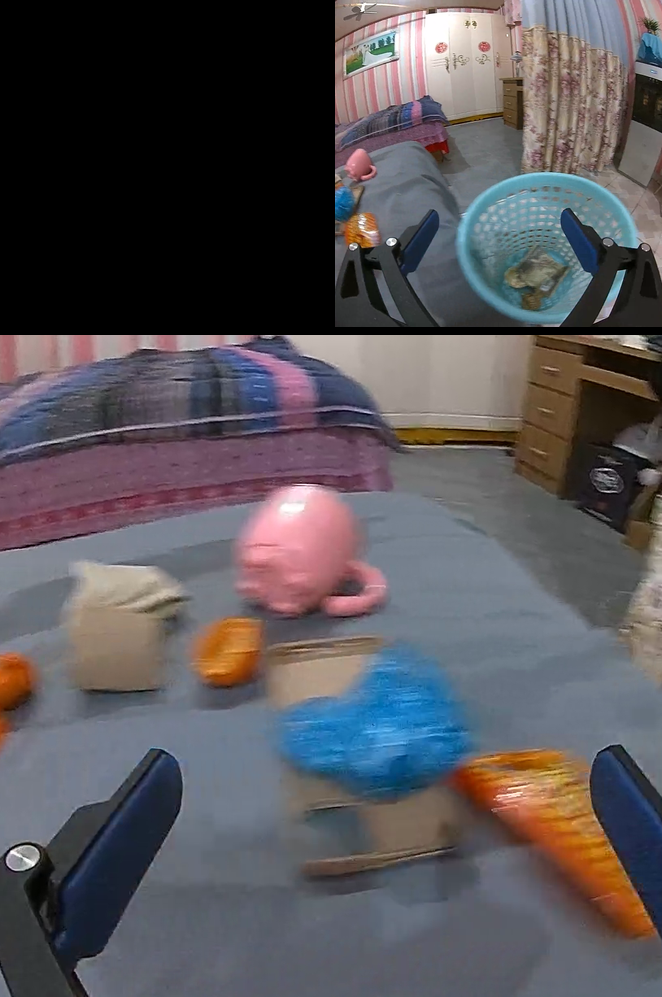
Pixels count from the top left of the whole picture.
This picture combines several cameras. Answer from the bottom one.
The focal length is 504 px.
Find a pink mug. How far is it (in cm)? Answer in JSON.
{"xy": [302, 561], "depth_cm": 31.9}
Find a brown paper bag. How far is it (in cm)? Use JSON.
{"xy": [113, 627], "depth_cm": 26.7}
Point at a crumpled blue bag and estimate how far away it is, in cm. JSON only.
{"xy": [377, 726], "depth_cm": 19.7}
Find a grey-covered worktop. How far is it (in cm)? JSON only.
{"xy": [220, 988], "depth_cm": 14.0}
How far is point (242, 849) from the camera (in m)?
0.195
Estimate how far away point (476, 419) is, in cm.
274.0
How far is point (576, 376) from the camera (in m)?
1.830
